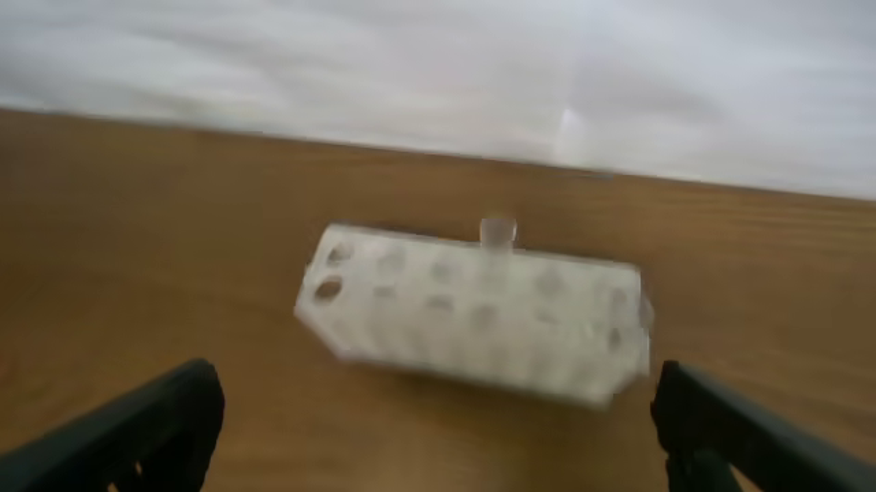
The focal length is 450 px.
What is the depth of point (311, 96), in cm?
38.2
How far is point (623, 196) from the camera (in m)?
0.365
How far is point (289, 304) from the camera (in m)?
0.344
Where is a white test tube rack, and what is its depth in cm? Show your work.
Position in the image: (471, 315)
Opposite edges: (307, 266), (649, 333)
Size in pixels = √((649 - 307)² + (333 - 266)²) = 349 px
Actual size ≈ 18.6 cm
Depth = focal length · actual size / size in pixels = 450 · 18.6 / 349 = 24.0 cm
